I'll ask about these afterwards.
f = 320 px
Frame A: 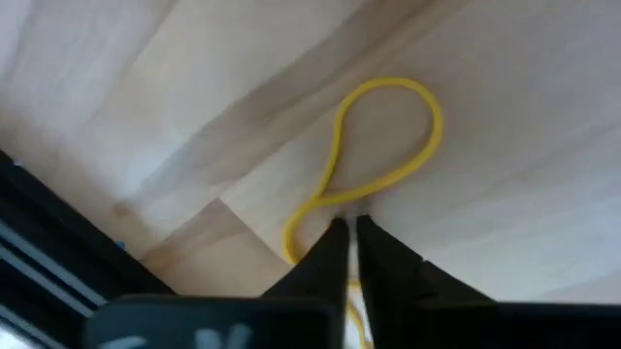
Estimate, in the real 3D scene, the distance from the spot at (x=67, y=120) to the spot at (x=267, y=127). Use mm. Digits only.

68

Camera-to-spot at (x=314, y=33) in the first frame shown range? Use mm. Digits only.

76

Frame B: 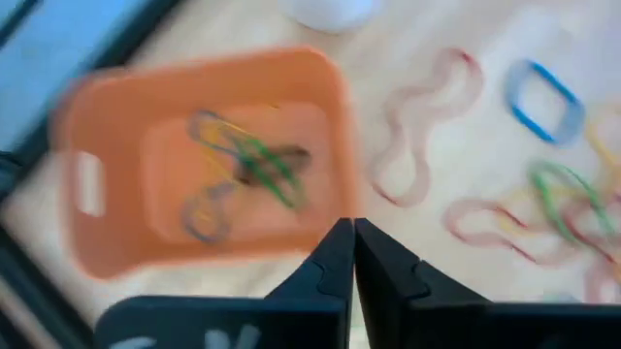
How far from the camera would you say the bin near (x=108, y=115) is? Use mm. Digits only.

247

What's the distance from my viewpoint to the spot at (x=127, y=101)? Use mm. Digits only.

248

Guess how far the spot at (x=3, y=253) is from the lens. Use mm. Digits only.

289

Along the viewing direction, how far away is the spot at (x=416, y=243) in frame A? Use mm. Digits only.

101

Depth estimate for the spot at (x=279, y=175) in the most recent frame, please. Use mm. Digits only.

278

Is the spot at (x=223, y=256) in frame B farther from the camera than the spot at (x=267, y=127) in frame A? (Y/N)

Y.

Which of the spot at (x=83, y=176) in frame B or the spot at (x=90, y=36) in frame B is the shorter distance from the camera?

spot at (x=83, y=176) in frame B

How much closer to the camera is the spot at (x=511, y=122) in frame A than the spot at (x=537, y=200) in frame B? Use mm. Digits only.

179

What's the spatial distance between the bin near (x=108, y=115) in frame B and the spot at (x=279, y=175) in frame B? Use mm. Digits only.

145

